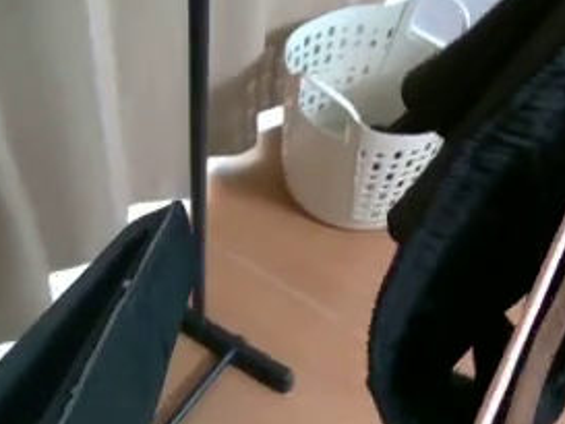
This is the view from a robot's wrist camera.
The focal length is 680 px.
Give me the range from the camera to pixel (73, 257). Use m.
1.22 metres
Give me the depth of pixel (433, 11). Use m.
1.45 metres
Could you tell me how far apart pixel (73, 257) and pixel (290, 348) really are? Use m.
0.40 metres
